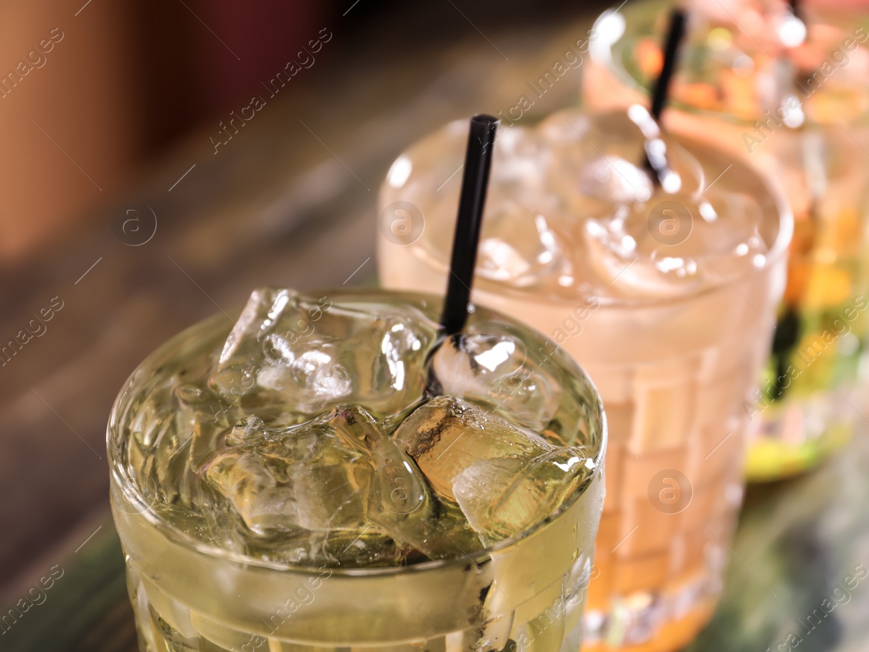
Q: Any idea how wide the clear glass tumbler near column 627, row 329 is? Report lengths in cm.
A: 7.9 centimetres.
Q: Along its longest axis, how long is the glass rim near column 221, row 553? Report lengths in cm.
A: 7.7 centimetres.
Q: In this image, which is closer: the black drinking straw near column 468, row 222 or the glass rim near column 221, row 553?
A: The glass rim.
